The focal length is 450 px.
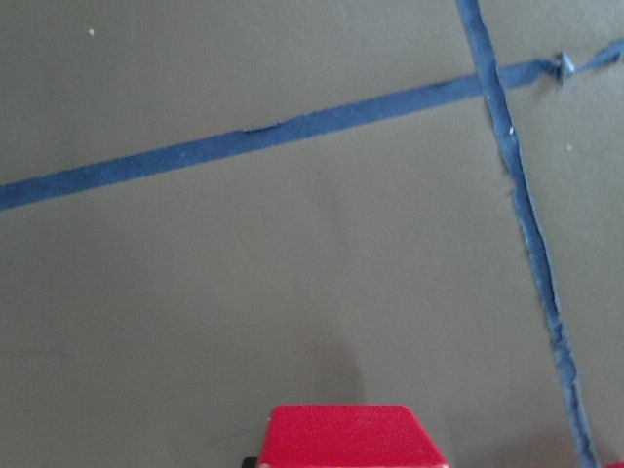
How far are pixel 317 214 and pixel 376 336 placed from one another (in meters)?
0.057

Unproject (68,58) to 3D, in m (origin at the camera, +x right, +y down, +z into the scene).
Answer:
(-0.102, -0.074, 0.189)

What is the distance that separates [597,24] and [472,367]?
16.2 cm

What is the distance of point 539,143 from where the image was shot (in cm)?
19.7

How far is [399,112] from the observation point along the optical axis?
0.195 m

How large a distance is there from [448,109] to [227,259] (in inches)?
4.48

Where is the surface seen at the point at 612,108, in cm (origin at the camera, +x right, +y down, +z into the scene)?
(13.3, -5.7, 20.0)

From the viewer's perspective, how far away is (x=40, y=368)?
18.0cm

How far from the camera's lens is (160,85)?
19.0cm

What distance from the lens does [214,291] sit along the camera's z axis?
185mm

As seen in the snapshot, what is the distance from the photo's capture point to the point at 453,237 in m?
0.192

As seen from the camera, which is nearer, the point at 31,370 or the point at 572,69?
the point at 31,370

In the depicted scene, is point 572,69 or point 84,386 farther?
point 572,69

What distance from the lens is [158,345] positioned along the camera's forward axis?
0.183m

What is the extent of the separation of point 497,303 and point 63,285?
179 mm

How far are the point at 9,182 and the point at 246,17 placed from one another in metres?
0.120

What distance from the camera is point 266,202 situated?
0.189 meters

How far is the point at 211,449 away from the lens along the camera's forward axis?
18.1 cm

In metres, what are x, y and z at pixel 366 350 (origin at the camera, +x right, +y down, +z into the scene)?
(0.022, 0.047, 0.187)

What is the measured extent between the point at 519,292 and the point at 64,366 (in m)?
0.188
